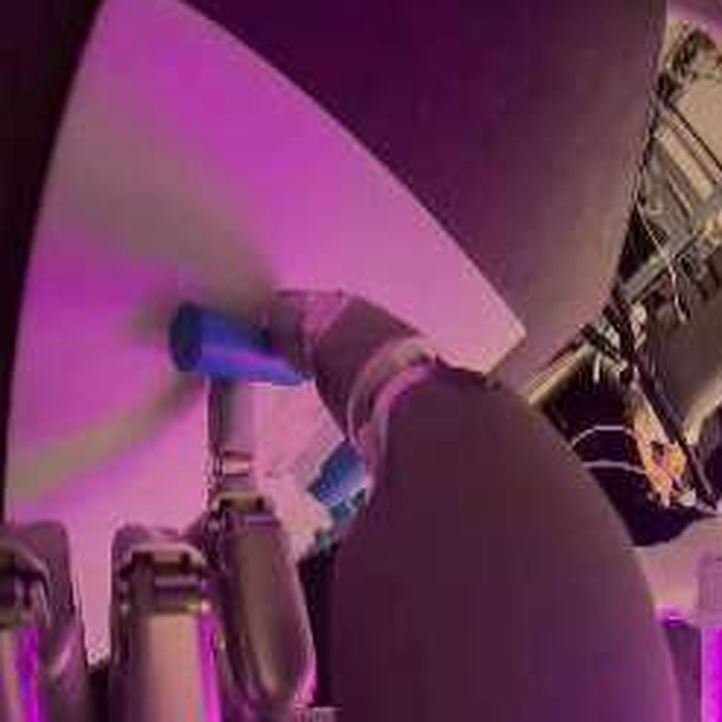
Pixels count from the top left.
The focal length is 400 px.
Of the board located at [176, 138] and the blue bar located at [217, 340], which sits deeper in the scene?
the blue bar

How far back from the spot at pixel [387, 138] is the spot at pixel [606, 124] along the optical axis?
about 7.2 centimetres

Figure out whether the spot at pixel [352, 209] or the spot at pixel [334, 130] is nearer the camera.
the spot at pixel [334, 130]

